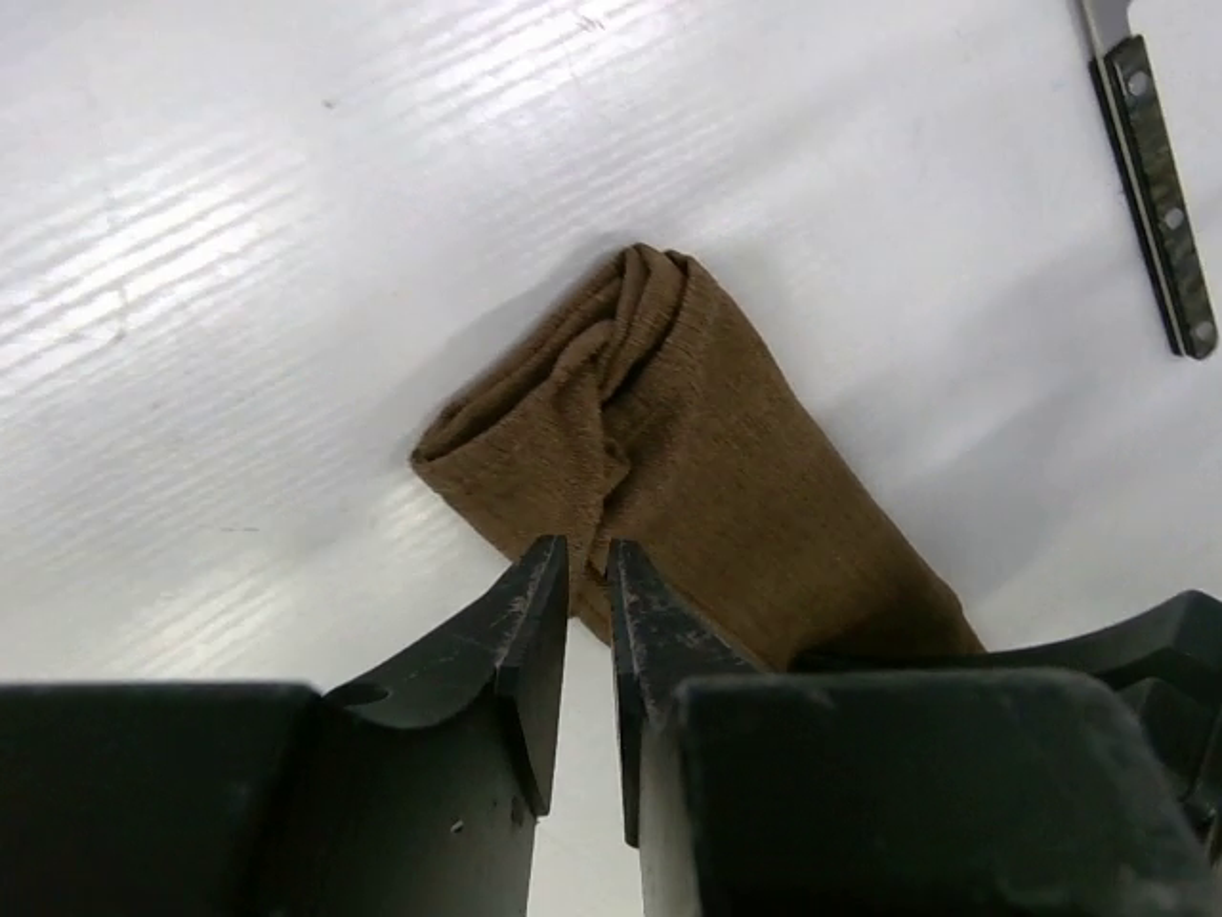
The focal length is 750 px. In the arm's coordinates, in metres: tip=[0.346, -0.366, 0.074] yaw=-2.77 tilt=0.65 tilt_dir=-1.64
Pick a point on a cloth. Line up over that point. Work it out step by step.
Cloth: at (642, 421)
Spot straight below the gripper: (542, 484)
Gap right in the image ≈ 0.028 m
Gap up in the image ≈ 0.014 m
Image right, in the arm's axes = (cos(yaw), sin(yaw)) = (cos(-2.77), sin(-2.77)) = (-0.932, -0.363)
Image up, in the arm's axes = (-sin(yaw), cos(yaw)) = (0.363, -0.932)
Move = gap right × image right + gap up × image up = 0.028 × (-0.932, -0.363) + 0.014 × (0.363, -0.932) = (-0.021, -0.023) m
New position = tip + move = (0.346, -0.366) + (-0.021, -0.023) = (0.325, -0.389) m
Length of the move = √((-0.021)² + (-0.023)²) = 0.031 m
Lined up before the move (within 0.02 m)? 0.031 ≥ 0.02, so no
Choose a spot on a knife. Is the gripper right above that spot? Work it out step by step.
Knife: at (1121, 71)
Spot straight below the gripper: (542, 484)
Gap right in the image ≈ 0.175 m
Gap up in the image ≈ 0.103 m
Image right, in the arm's axes = (cos(yaw), sin(yaw)) = (cos(-2.77), sin(-2.77)) = (-0.932, -0.363)
Image up, in the arm's axes = (-sin(yaw), cos(yaw)) = (0.363, -0.932)
Move = gap right × image right + gap up × image up = 0.175 × (-0.932, -0.363) + 0.103 × (0.363, -0.932) = (-0.126, -0.160) m
New position = tip + move = (0.346, -0.366) + (-0.126, -0.160) = (0.220, -0.526) m
Length of the move = √((-0.126)² + (-0.160)²) = 0.204 m
Lined up (within 0.02 m)? 0.204 ≥ 0.02, so no
